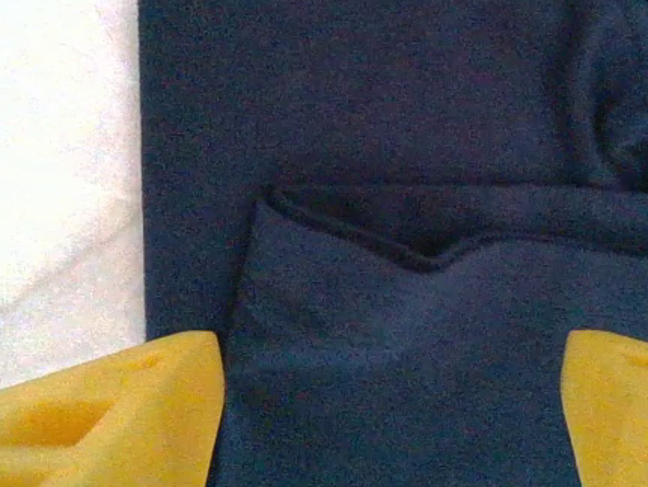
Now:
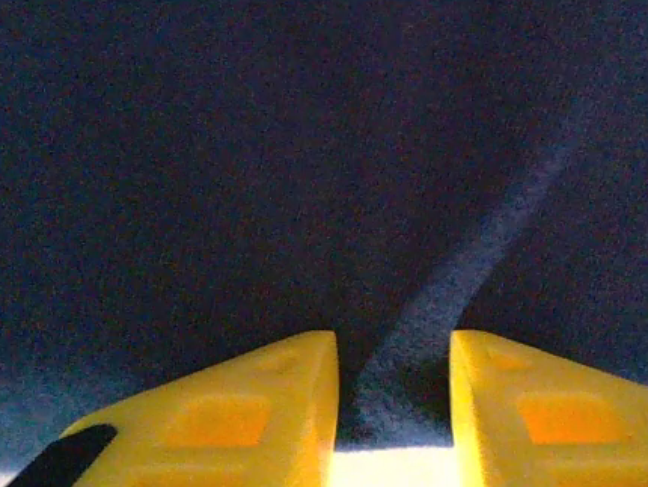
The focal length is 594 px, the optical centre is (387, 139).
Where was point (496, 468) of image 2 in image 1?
on the gripper
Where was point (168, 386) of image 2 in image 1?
on the gripper
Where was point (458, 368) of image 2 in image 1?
on the gripper
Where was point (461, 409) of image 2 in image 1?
on the gripper
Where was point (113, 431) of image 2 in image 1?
on the gripper
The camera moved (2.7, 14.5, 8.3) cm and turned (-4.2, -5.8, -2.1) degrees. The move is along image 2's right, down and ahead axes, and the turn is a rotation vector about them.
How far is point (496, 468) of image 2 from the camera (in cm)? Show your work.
Same point in image 1: it moves with the camera, so can't triangulate
Depth by eye ≈ 5.9 cm
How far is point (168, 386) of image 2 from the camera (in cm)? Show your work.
Same point in image 1: it moves with the camera, so can't triangulate
Depth by eye ≈ 7.2 cm
